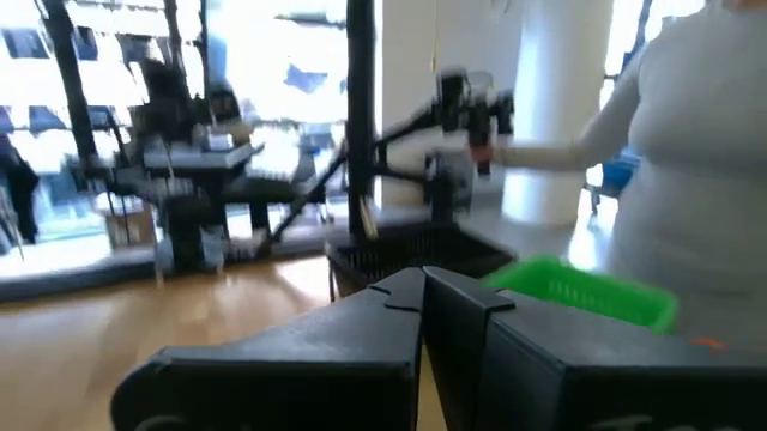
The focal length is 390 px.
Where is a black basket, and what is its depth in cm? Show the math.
Position in the image: (422, 244)
Endpoints: (331, 268), (489, 245)
Size in pixels = sqrt((489 - 331)^2 + (268 - 245)^2) = 160 px
Real size: about 17.6 cm
Distance from the camera = focal length * real size / size in pixels = 390 * 17.6 / 160 = 42.9 cm
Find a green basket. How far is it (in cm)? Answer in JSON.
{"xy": [632, 303], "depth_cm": 30.9}
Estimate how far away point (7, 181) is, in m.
1.773
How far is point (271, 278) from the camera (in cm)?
76.5
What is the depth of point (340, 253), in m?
0.422
